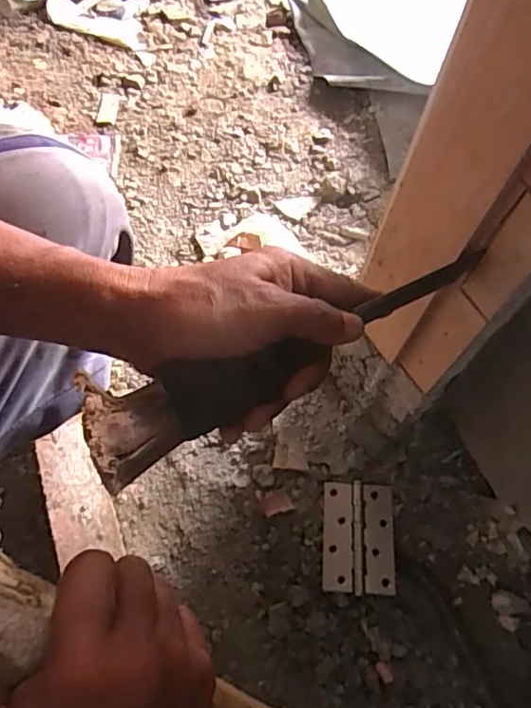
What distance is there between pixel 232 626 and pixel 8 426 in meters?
0.322

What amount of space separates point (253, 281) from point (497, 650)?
19.00 inches

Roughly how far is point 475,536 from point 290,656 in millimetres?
215

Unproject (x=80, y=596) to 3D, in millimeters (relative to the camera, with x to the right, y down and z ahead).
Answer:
(-79, 102, 252)

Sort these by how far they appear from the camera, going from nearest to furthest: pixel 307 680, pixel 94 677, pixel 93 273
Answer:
1. pixel 94 677
2. pixel 93 273
3. pixel 307 680

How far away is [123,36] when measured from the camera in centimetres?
97.9

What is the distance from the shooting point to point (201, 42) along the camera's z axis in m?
0.987

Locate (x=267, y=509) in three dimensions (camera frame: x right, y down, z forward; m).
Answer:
(0.001, 0.156, 0.598)

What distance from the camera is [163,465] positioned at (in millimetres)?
619

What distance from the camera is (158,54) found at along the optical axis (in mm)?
967

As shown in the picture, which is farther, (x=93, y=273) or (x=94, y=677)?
(x=93, y=273)

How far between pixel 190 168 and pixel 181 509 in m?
0.503

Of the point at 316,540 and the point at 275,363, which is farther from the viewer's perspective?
the point at 316,540

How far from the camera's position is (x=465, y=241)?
32.8cm

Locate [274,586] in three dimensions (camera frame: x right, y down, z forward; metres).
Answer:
(0.008, 0.226, 0.588)

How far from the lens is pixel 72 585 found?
0.835 ft

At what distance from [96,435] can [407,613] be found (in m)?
0.438

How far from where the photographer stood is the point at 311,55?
950mm

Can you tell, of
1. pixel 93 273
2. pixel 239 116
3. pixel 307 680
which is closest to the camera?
pixel 93 273

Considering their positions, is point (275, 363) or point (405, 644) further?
point (405, 644)

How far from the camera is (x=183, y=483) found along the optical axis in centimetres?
61.4

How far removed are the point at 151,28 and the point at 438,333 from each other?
90.1cm

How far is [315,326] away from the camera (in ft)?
0.941
